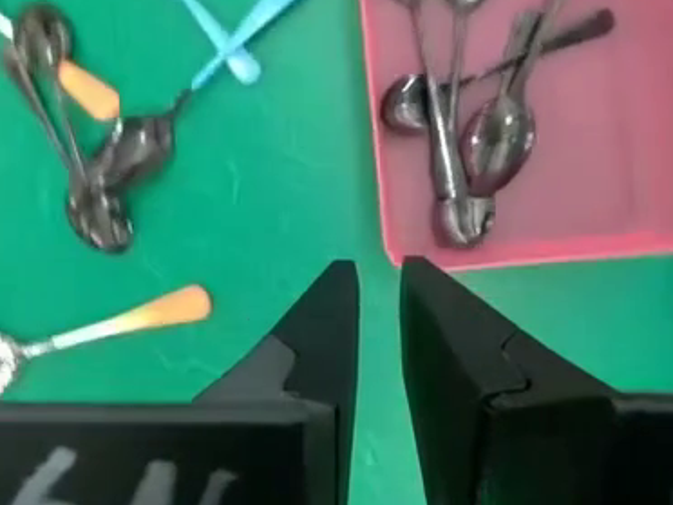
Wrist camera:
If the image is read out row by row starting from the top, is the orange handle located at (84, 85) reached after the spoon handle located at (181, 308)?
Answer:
No
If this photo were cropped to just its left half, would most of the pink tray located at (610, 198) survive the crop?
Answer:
No
